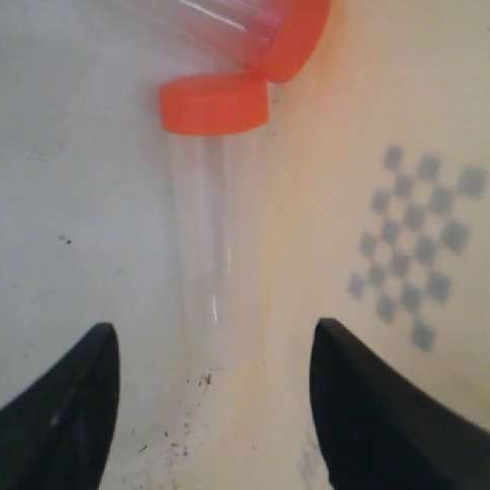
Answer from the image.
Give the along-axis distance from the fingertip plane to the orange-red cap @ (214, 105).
0.067 metres
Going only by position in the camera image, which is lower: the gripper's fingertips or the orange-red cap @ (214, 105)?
the gripper's fingertips
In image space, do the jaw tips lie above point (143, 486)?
yes
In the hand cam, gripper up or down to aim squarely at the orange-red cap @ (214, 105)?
up
